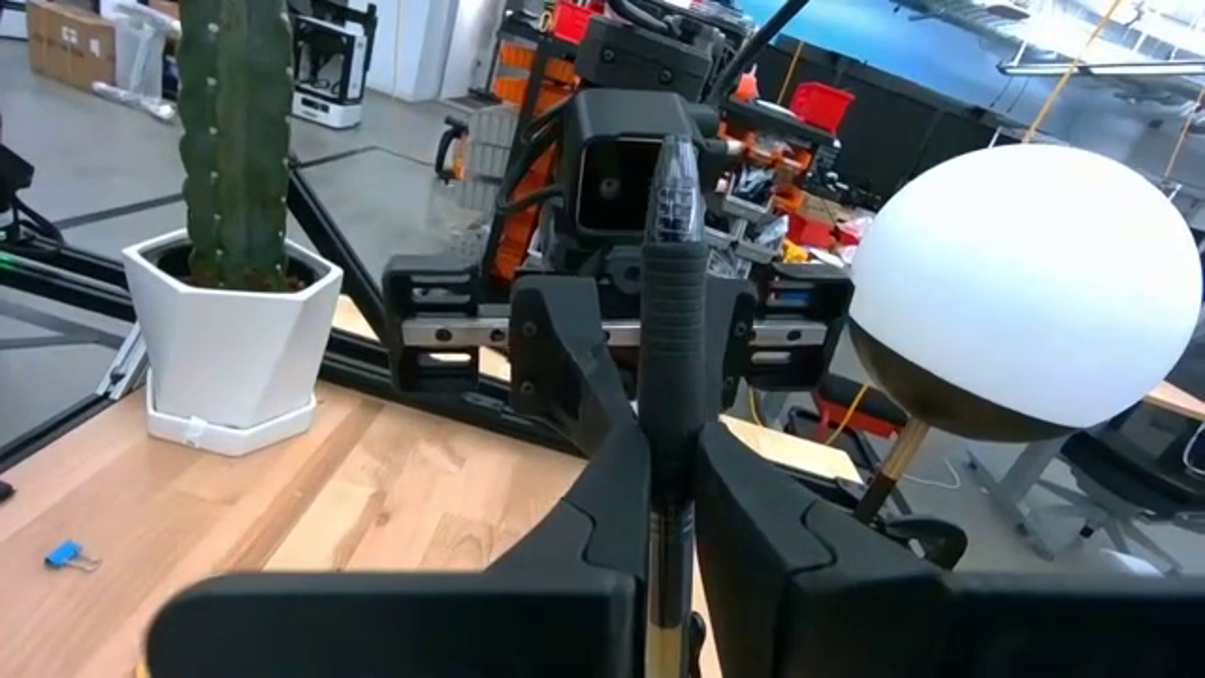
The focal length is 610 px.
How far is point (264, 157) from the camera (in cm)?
41.6
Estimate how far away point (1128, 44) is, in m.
4.007
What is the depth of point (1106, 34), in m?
4.018
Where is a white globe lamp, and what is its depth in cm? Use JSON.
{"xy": [1027, 304], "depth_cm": 34.5}
